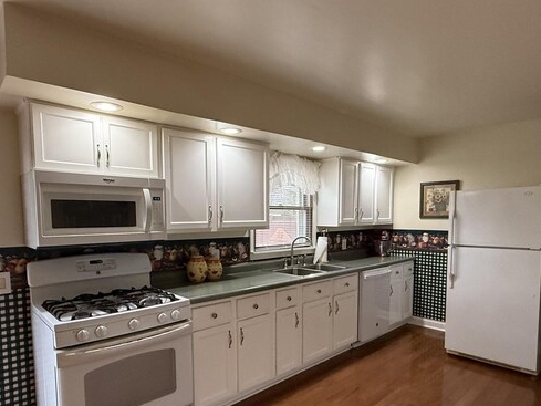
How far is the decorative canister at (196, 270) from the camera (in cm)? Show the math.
Opposite edges: (196, 254), (196, 283)
True size ≈ 23.7 cm
Apparent size = 283 - 254 = 29 px
Focal length ≈ 360 px
Depth = focal length · true size / apparent size = 360 · 23.7 / 29 = 294.2 cm
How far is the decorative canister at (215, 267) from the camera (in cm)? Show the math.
Opposite edges: (214, 257), (214, 280)
True size ≈ 19.9 cm
Apparent size = 280 - 257 = 23 px
Depth = focal length · true size / apparent size = 360 · 19.9 / 23 = 311.5 cm
